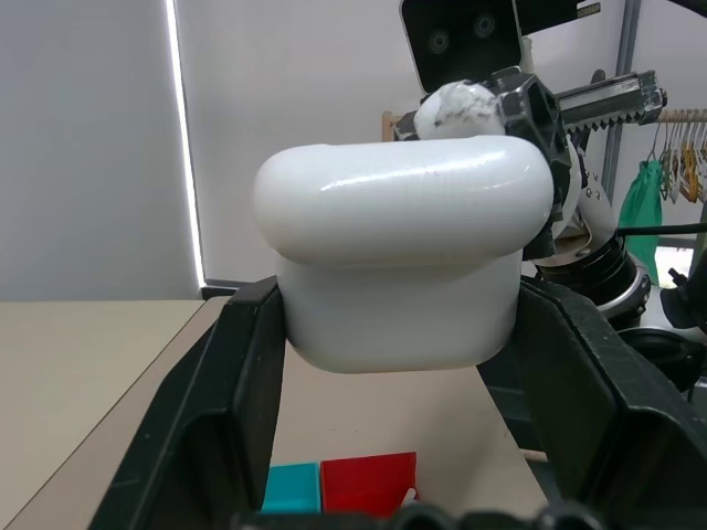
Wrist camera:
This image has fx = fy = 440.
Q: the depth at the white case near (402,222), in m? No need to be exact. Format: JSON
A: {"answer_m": 0.07}
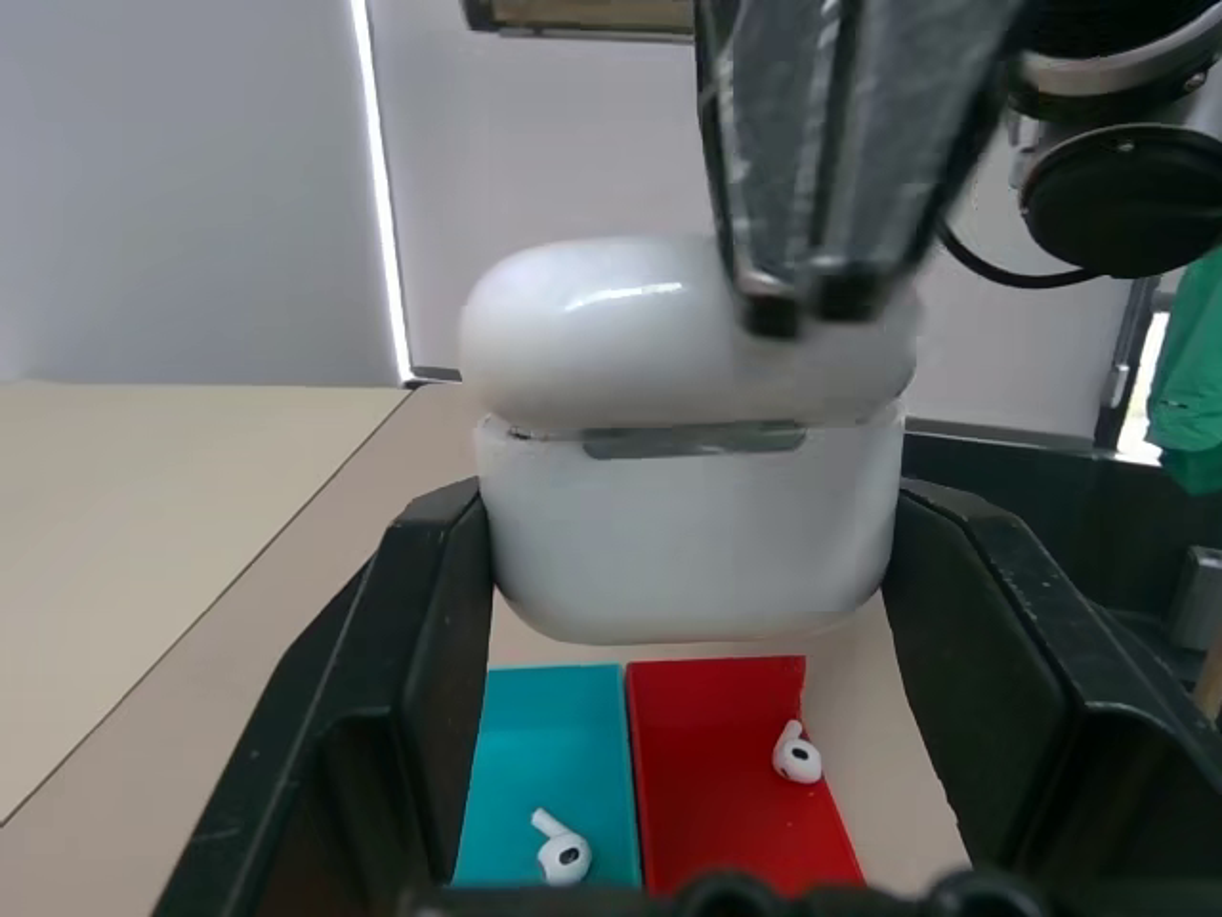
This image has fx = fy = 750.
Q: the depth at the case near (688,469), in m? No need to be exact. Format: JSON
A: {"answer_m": 0.08}
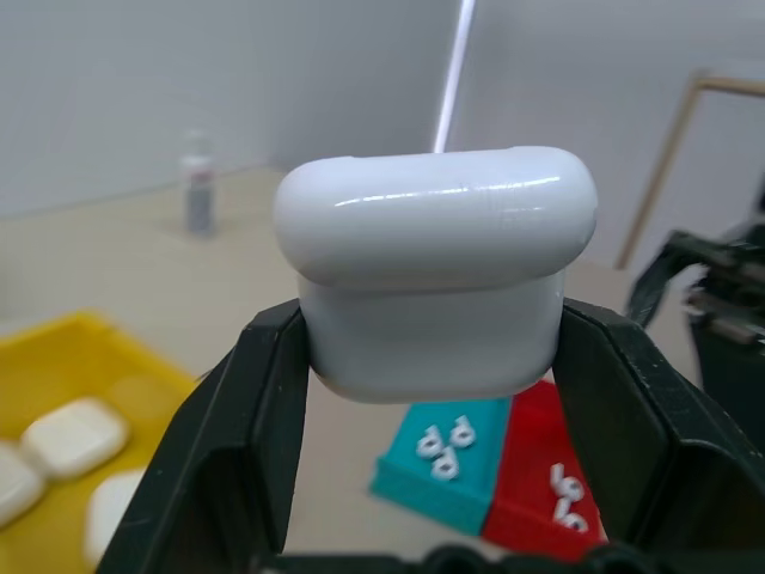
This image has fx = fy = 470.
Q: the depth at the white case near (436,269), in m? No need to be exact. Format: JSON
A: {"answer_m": 0.08}
